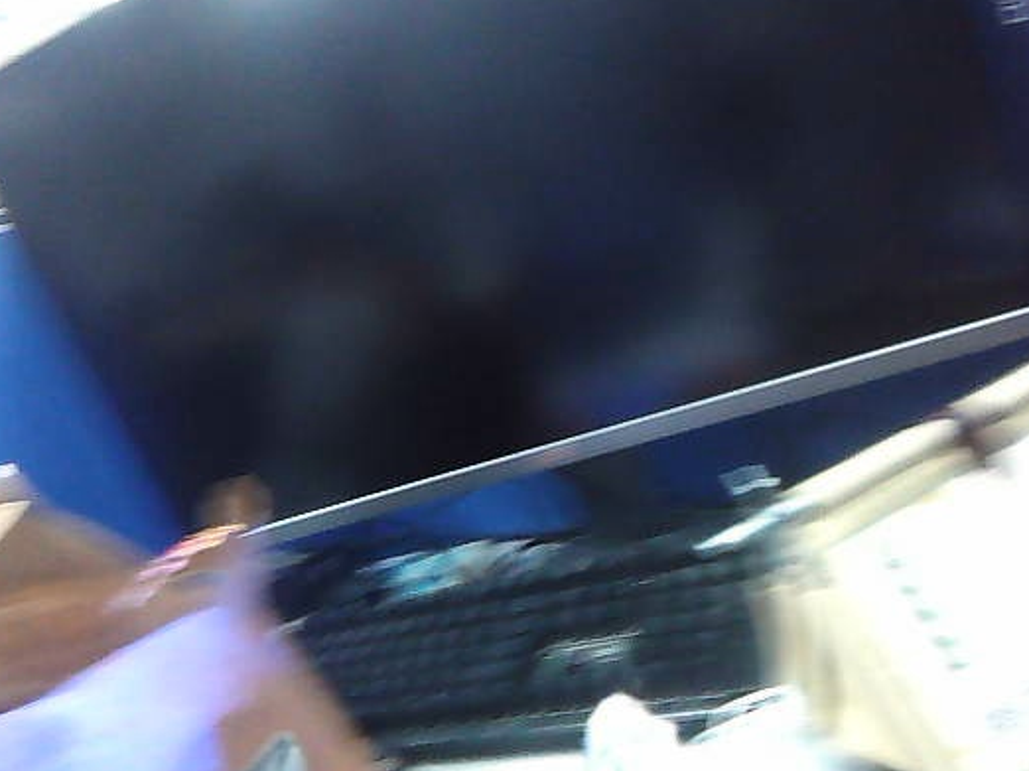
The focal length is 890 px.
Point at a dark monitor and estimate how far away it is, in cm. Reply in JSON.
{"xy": [387, 208], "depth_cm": 56.5}
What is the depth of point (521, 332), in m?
0.570
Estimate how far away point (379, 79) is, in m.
0.538
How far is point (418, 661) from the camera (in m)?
0.622
